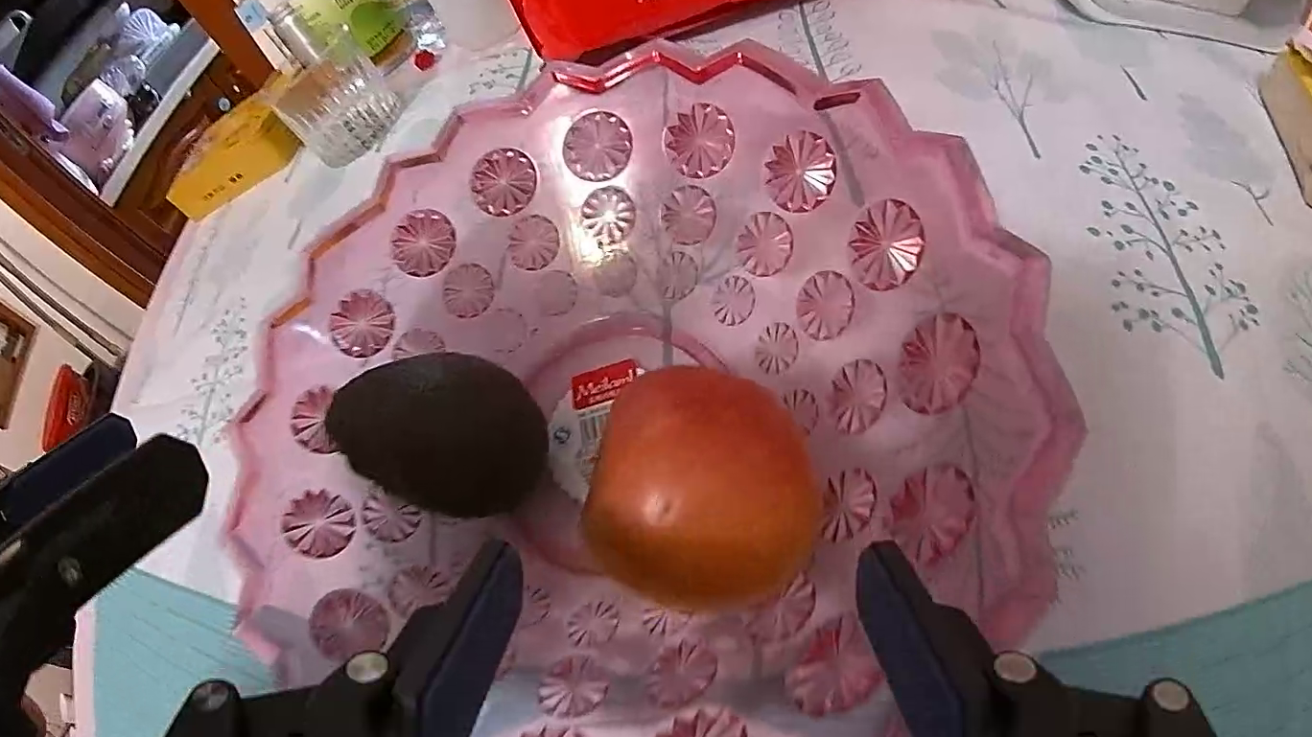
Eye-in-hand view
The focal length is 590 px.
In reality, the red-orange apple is 60 millimetres wide.
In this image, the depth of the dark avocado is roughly 170 millimetres.
